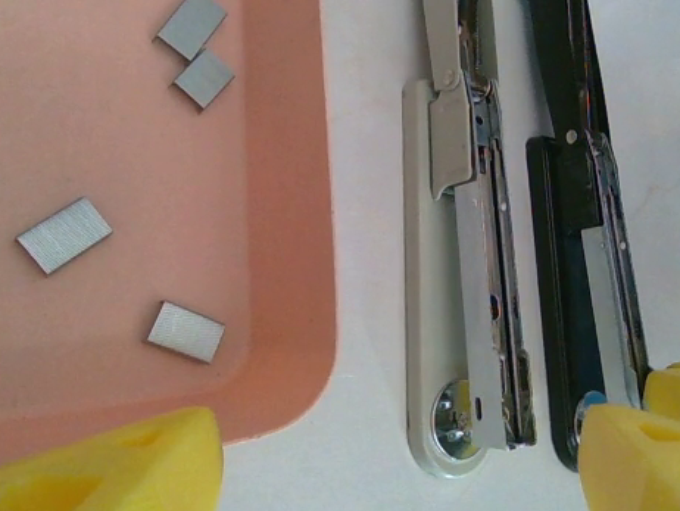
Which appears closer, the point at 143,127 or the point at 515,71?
the point at 143,127

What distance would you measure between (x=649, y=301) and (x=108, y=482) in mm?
297

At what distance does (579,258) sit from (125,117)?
195mm

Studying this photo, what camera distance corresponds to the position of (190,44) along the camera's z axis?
0.183 m

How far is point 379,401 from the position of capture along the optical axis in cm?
20.8

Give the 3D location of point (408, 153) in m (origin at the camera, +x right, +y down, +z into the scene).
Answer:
(0.027, -0.040, 0.226)

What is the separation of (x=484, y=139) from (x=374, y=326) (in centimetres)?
8.2

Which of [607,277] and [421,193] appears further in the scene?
[607,277]

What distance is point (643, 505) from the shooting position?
71 mm

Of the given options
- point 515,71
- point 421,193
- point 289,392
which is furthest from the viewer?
point 515,71

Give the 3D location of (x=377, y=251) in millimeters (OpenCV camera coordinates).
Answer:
(14, -2, 216)

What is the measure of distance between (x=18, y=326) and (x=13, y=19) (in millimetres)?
84

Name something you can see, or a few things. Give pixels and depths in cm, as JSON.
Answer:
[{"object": "tray", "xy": [306, 162], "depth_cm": 16.5}]

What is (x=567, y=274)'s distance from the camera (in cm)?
25.6

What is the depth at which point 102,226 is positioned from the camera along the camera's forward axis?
0.163 m

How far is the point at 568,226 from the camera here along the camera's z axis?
0.254m

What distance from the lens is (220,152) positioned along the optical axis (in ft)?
0.617

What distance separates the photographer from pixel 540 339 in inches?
10.01
